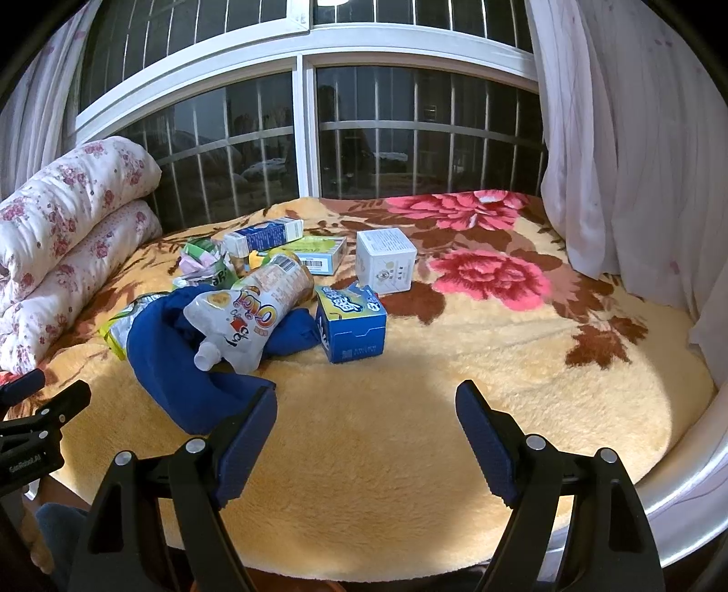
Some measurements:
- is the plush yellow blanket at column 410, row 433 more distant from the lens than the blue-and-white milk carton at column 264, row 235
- no
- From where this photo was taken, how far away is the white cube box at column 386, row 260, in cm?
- 32.3 cm
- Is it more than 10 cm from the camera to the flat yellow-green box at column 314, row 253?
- yes
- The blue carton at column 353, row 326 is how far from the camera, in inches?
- 9.5 in
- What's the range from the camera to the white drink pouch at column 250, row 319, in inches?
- 8.7 in
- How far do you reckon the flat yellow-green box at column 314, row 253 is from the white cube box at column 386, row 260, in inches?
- 4.1 in
